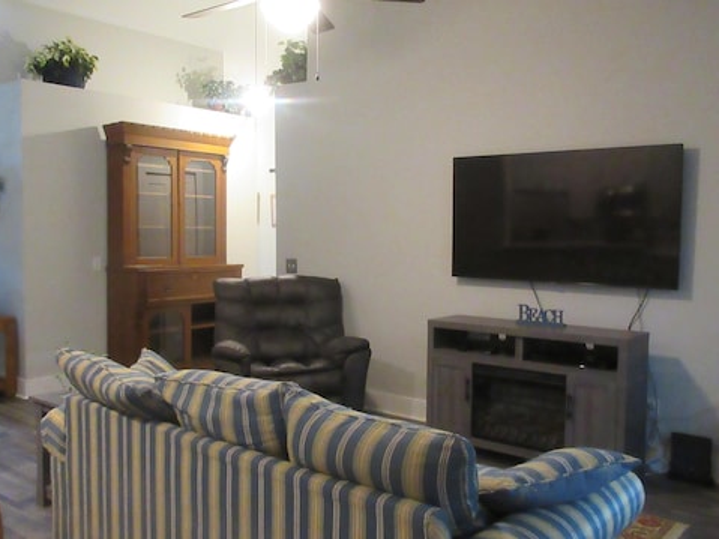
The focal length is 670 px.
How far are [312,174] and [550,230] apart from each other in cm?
194

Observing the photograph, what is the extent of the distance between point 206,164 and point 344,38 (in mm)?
1883

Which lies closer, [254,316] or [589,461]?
[589,461]

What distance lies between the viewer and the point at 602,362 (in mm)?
3614

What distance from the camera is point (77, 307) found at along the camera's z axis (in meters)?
5.51

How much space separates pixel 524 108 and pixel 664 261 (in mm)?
1242

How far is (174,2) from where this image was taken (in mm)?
6053

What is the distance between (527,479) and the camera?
1.54 meters

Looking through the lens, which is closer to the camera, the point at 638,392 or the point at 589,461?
the point at 589,461

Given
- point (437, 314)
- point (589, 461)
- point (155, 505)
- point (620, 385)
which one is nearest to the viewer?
point (589, 461)

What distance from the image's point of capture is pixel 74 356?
95.8 inches

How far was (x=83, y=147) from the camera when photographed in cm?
551

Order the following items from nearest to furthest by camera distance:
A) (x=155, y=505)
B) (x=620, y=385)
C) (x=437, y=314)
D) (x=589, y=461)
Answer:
(x=589, y=461) → (x=155, y=505) → (x=620, y=385) → (x=437, y=314)

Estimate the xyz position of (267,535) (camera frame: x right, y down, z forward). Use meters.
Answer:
(-0.23, 0.67, 1.69)

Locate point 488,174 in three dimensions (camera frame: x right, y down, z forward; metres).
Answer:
(0.81, -0.59, 4.29)

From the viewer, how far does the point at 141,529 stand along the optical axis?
6.89 feet

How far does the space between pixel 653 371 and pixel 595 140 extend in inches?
53.0

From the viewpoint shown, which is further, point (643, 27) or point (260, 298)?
point (260, 298)

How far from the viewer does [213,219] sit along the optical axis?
20.5 feet

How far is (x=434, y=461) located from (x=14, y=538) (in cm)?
224

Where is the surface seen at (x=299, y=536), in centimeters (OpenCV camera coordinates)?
(-15, 64, 162)

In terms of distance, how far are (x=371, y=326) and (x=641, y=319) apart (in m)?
1.86

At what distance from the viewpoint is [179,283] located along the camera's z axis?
5.68 meters
